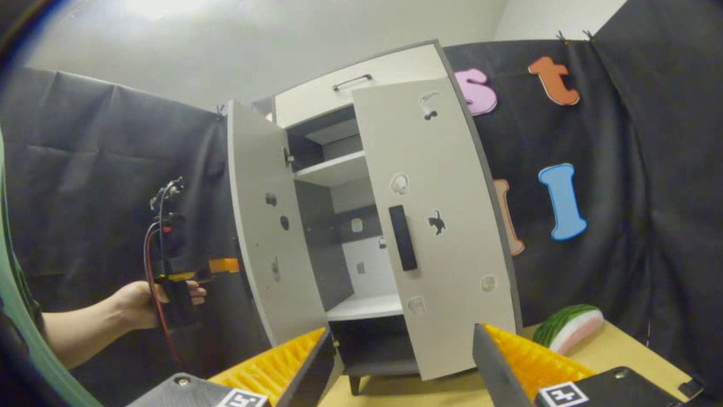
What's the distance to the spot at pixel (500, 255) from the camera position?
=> 564 mm
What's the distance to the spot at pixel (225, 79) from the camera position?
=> 1930 mm
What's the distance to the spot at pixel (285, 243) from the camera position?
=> 631 mm
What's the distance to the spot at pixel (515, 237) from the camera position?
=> 862 mm
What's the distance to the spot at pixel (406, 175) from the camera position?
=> 585 mm
